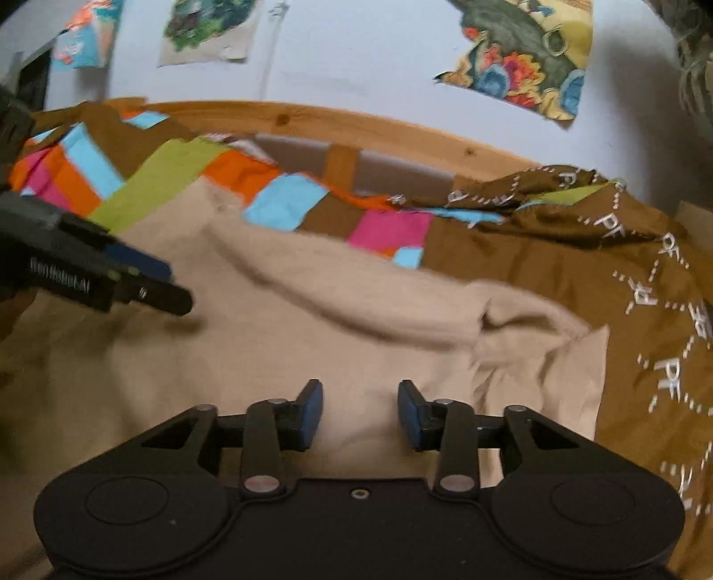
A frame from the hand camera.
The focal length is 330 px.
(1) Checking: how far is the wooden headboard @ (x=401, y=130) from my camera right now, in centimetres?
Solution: 41.6
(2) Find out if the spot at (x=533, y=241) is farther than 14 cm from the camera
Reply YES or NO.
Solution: YES
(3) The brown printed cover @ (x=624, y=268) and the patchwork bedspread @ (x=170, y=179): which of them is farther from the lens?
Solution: patchwork bedspread
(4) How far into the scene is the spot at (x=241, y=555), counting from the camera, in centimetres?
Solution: 3.7
